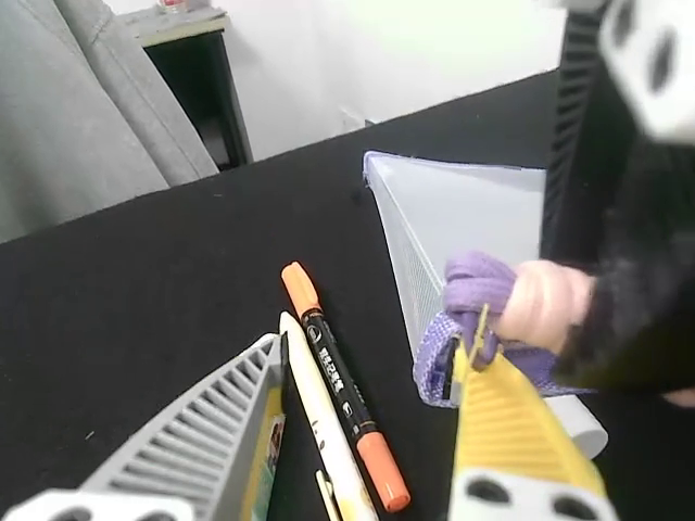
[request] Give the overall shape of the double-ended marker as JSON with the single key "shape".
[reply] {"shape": "cylindrical"}
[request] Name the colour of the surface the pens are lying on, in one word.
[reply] Black
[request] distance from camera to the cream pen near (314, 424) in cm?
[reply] Approx. 19.2 centimetres
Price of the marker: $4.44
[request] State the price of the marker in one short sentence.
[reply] The marker costs $4.44.
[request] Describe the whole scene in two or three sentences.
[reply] A marker and a pale pen lie side by side on a black surface, next to a whitish mesh pouch with purple edging. Ribbed gripper fingers reach in from the bottom, and a dark, blurry piece of equipment fills part of the right side. Grey fabric and a white wall are visible in the background.
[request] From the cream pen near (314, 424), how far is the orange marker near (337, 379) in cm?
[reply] Approx. 2.2 centimetres
